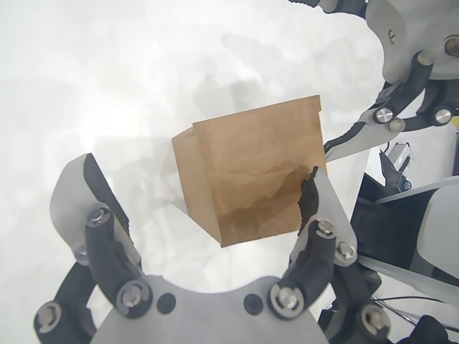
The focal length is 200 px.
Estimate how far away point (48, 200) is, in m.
0.158
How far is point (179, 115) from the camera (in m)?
0.201
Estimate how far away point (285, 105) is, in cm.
12.6
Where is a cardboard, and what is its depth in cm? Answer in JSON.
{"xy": [243, 165], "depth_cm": 12.4}
